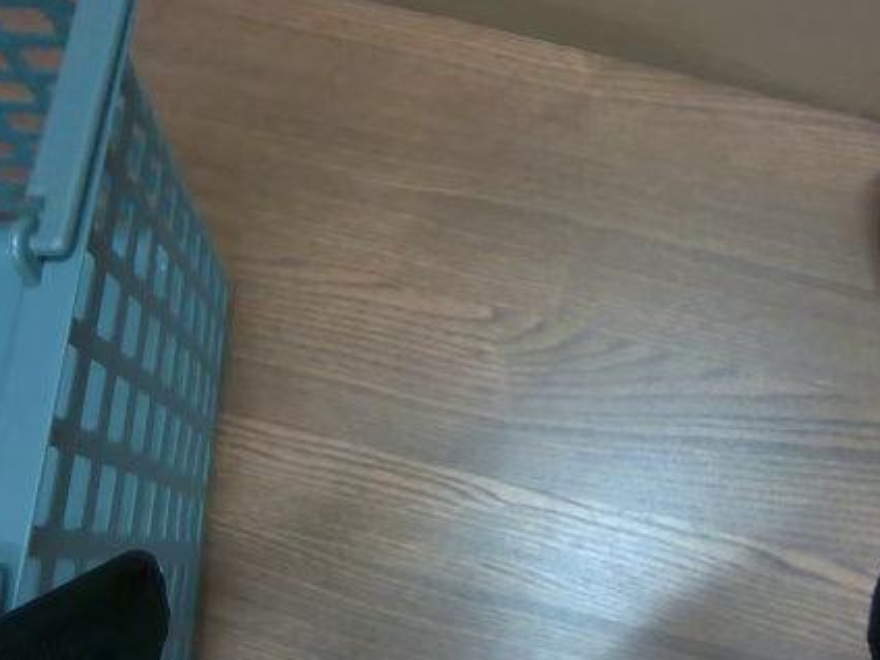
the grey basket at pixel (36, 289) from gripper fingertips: 19.3 centimetres
